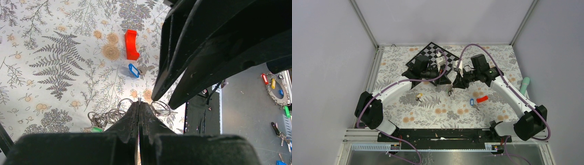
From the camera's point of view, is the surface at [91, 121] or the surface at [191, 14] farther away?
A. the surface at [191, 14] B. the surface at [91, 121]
B

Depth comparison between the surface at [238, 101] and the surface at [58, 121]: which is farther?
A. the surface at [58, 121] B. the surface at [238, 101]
B

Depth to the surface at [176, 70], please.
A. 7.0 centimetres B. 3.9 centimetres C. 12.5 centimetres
C

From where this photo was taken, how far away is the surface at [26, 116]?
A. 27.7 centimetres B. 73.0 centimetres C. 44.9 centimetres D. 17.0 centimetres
A

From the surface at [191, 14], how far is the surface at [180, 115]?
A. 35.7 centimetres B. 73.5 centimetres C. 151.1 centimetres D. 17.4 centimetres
A

